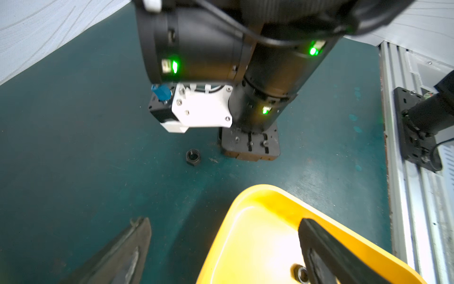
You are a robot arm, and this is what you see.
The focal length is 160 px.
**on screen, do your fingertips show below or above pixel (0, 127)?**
The fingertips appear below pixel (0, 127) in the photo.

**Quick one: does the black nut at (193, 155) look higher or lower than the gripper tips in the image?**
In the image, the black nut at (193, 155) appears higher than the gripper tips.

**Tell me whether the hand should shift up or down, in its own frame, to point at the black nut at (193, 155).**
To aim directly at the black nut at (193, 155), the end effector must shift, in its own frame, down.

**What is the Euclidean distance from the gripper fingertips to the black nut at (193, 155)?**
The fingertips are 18 cm from the black nut at (193, 155).

